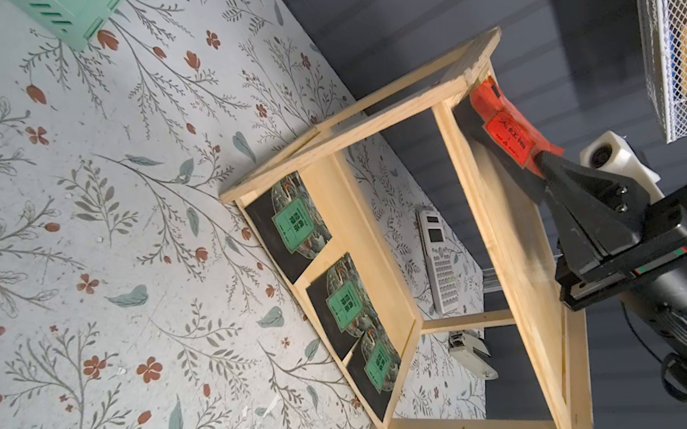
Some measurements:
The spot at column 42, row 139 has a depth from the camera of 27 cm.
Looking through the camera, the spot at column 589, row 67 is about 56 cm away.
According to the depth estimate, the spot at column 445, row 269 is 70 cm from the camera.
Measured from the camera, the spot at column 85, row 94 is 30 cm away.
